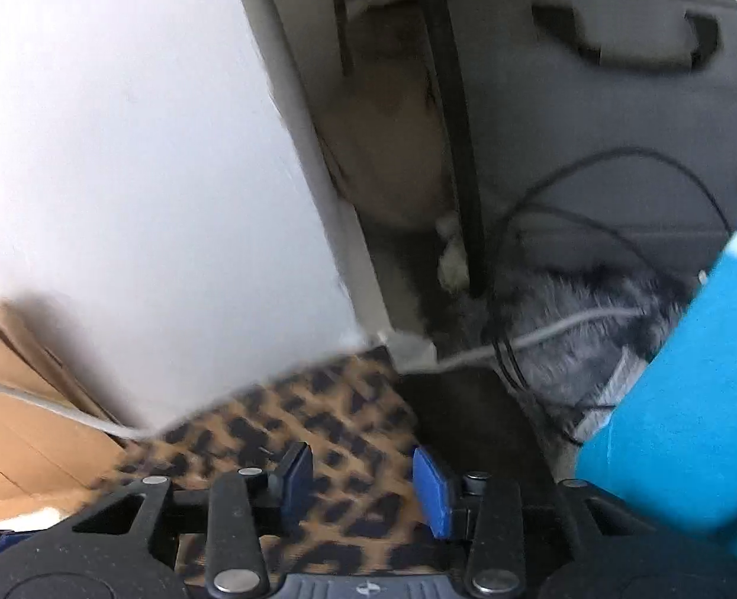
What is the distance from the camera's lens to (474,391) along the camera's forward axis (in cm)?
24.3

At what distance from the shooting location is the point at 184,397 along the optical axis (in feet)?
0.949

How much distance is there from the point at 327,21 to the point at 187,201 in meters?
0.429

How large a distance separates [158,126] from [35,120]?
0.258ft

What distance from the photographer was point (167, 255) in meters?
0.238

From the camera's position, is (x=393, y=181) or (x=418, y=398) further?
(x=393, y=181)

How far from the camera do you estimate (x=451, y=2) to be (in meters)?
0.328

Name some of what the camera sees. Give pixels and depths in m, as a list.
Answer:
- grey carry bag (612, 96): 0.320 m

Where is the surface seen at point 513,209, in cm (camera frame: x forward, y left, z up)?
(40.3, -13.9, 8.9)

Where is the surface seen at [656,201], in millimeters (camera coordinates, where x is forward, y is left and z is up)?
(345, -271, 101)

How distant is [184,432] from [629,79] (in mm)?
449

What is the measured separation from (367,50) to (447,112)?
18.4 centimetres

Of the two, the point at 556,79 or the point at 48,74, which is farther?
the point at 556,79

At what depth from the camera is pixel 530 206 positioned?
39.6 centimetres

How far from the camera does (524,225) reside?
40.5cm

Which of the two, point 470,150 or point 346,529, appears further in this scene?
point 470,150

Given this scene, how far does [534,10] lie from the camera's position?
1.025 ft

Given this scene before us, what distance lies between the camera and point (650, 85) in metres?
0.301
